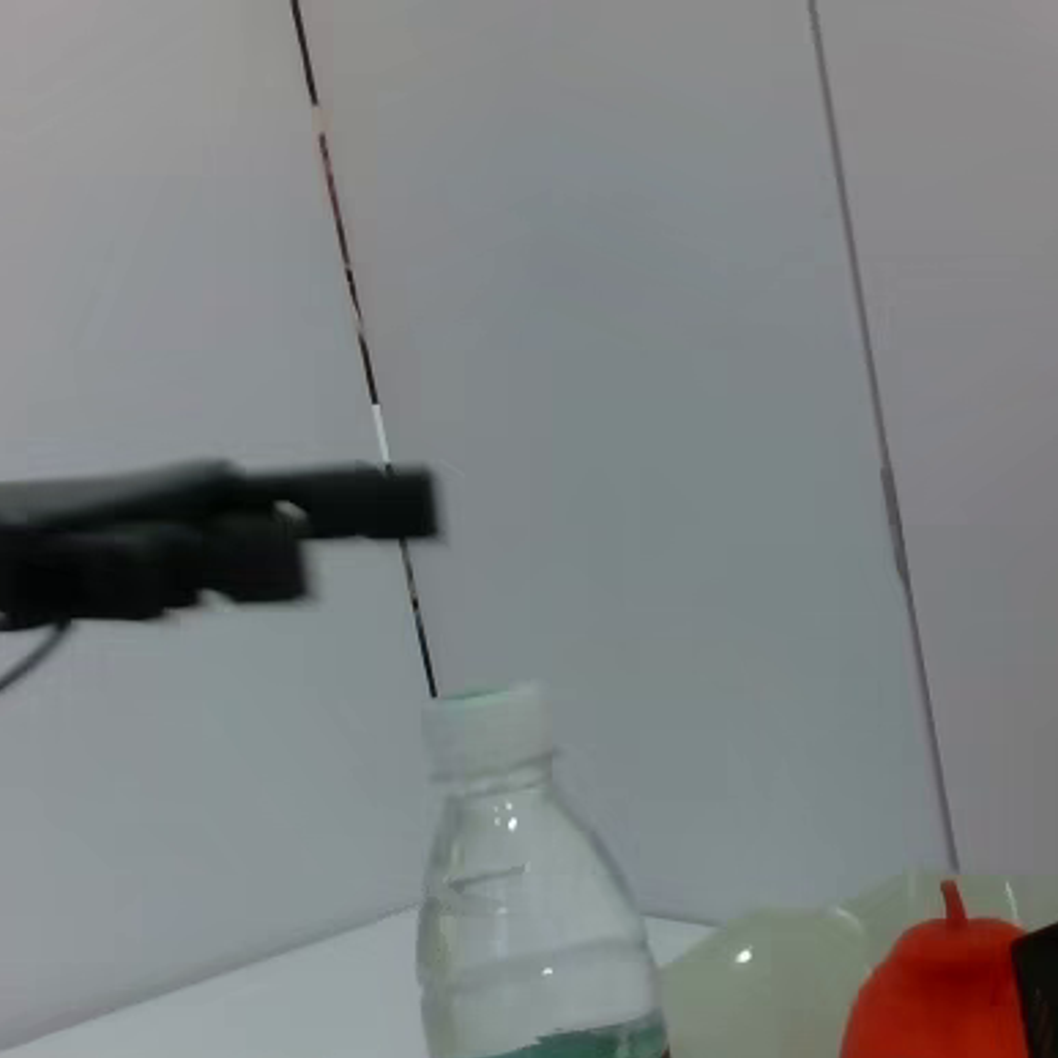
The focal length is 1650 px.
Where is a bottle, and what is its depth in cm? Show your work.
Position in the image: (537, 971)
Edges: (428, 1032), (657, 991)
Span in the image = sqrt((657 - 428)^2 + (1032 - 991)^2) = 233 px
Real span ≈ 5.7 cm
Distance = focal length * real span / span in the image = 1650 * 5.7 / 233 = 40.4 cm
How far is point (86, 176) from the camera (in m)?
0.890
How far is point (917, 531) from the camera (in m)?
0.676
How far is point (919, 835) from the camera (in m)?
0.713
